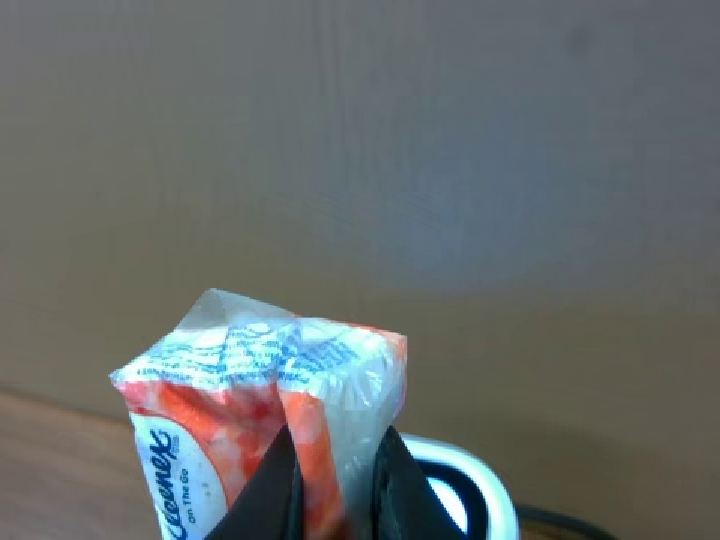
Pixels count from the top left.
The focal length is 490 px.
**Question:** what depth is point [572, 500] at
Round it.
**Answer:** 22 centimeters

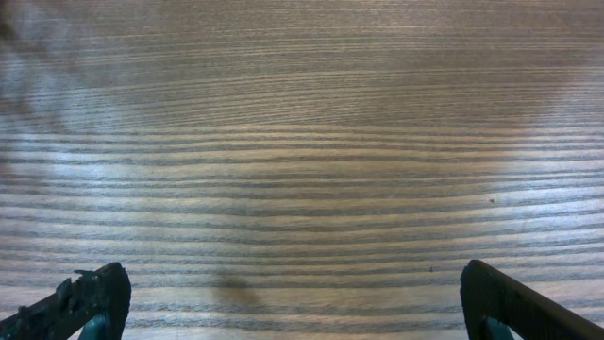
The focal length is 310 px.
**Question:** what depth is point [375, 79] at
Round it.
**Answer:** 20 centimeters

